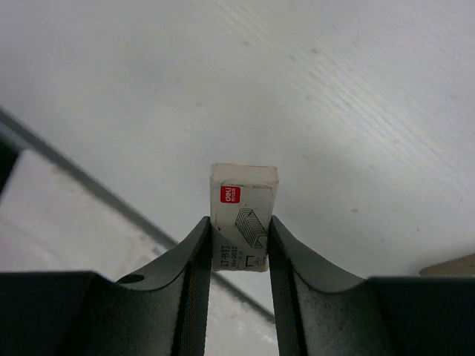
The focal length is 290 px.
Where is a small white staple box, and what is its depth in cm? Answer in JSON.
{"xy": [244, 211], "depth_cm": 13.3}
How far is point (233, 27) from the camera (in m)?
0.20
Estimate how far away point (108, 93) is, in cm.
21.7
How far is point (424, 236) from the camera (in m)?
0.21
